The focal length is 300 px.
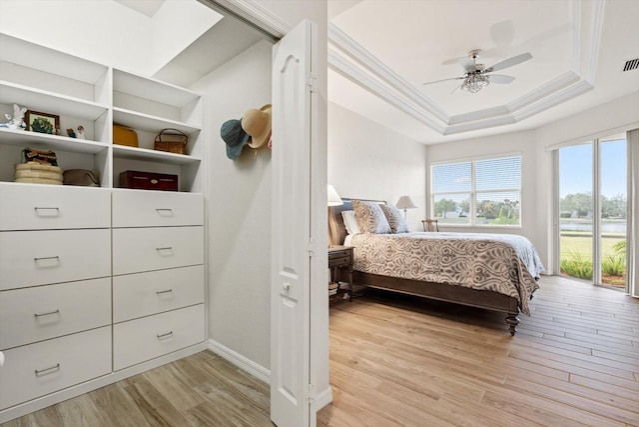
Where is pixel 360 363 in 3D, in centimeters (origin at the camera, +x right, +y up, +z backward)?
(31, -111, -221)

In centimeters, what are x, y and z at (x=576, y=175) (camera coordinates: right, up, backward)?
(423, 62, -492)

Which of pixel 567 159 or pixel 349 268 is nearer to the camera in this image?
pixel 349 268

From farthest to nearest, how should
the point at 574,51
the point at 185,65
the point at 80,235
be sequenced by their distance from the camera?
1. the point at 574,51
2. the point at 185,65
3. the point at 80,235

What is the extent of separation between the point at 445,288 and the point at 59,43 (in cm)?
393

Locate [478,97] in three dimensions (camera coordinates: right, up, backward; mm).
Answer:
(2461, 1790, -4621)

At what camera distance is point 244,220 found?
2137 millimetres

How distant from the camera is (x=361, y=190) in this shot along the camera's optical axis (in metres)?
4.79

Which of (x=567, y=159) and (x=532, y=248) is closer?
(x=532, y=248)

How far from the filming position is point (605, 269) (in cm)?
447

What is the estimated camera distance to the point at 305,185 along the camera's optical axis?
56.0 inches

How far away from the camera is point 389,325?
2963 millimetres

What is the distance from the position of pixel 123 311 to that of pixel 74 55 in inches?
66.4

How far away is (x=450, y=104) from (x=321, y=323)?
15.1 feet

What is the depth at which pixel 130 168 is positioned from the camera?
2.46 m

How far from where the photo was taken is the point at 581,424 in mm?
1562

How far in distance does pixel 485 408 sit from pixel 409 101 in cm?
406

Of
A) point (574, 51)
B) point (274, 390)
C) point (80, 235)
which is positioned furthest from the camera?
point (574, 51)

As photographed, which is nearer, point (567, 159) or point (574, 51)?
point (574, 51)

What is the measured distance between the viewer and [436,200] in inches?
271

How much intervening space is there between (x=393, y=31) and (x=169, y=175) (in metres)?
2.50

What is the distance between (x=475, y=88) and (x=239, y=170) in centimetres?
315

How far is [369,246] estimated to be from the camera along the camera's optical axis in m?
3.73
